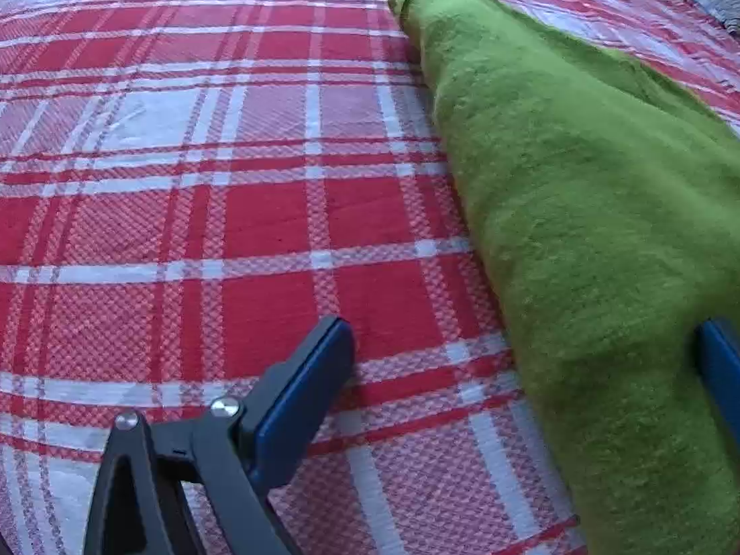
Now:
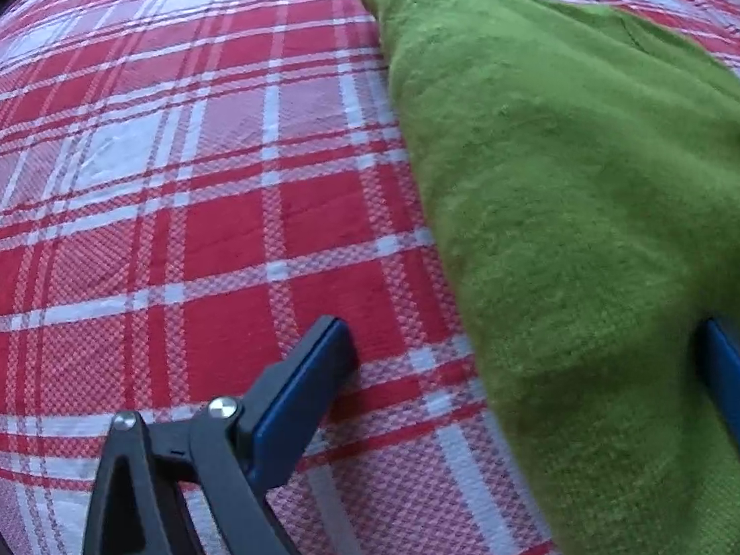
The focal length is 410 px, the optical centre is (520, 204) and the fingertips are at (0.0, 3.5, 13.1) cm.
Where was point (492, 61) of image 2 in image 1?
[534, 95]
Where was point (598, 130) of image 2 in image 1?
[624, 160]
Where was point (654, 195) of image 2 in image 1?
[669, 216]
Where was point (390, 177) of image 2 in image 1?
[428, 187]
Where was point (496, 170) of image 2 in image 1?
[541, 189]
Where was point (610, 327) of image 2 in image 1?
[636, 320]
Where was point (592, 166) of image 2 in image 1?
[620, 189]
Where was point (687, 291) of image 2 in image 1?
[699, 294]
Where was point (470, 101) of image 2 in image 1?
[517, 129]
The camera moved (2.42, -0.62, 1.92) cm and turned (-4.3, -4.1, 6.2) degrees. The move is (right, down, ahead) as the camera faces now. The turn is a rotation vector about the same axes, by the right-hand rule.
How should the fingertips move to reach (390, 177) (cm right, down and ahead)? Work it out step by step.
Same point in image 1: (428, 187)
Lens distortion: small
Corrected for the turn = (428, 187) rotated by (4.3, 4.1, -6.2) degrees = (455, 165)
Disparity in x = 455 - 390 = 65 px
Pixels from centre = 455 - 520 = -65 px
Depth = (focal length * move right - pixels from centre * move ahead) / disparity = (410 * 2.42 - (-65) * 1.92) / 65 = (992.2 - (-124.8)) / 65 = 1117 / 65 = 17.2 cm
Right of the camera ~ -5.7 cm
Down from the camera ~ -1.2 cm
From the fingertips = (right, down, depth) - fingertips = (-5.7, -1.2, 17.2) - (0.0, 3.5, 13.1) = (-5.7, -4.7, 4.1) cm
Between the fingers? no
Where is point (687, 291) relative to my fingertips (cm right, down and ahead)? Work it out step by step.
Same point in image 1: (699, 294)
Lens distortion: too large to triangulate
Depth by eye ~ 11.1 cm
Right of the camera ~ 4.9 cm
Down from the camera ~ 2.5 cm
From the fingertips = (right, down, depth) - fingertips = (4.9, 2.5, 11.1) - (0.0, 3.5, 13.1) = (4.9, -1.0, -2.0) cm
Between the fingers? maybe
